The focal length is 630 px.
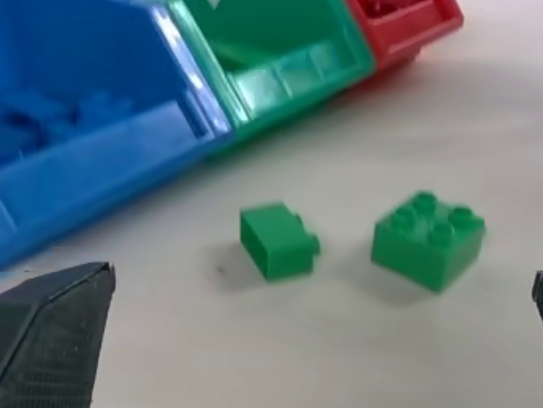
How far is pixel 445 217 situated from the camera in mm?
246

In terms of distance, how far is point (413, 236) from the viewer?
0.236 metres

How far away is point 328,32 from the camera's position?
358 millimetres

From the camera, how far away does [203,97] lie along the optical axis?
272 mm

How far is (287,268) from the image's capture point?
0.240 metres

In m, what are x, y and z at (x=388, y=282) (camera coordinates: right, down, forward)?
(0.045, 0.031, 0.241)

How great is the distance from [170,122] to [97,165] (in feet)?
0.125

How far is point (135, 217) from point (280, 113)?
0.087 metres

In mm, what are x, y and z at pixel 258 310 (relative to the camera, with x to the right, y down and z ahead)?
(-5, 39, 227)

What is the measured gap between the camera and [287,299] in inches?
9.15

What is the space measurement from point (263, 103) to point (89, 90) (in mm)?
90

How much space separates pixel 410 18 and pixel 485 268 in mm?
208

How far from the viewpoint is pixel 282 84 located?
310 mm

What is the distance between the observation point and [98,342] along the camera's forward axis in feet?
0.308

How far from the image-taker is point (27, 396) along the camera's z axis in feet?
0.221

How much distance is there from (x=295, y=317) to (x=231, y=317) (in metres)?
0.023

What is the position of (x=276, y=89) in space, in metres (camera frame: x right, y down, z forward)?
(0.002, -0.055, 0.306)
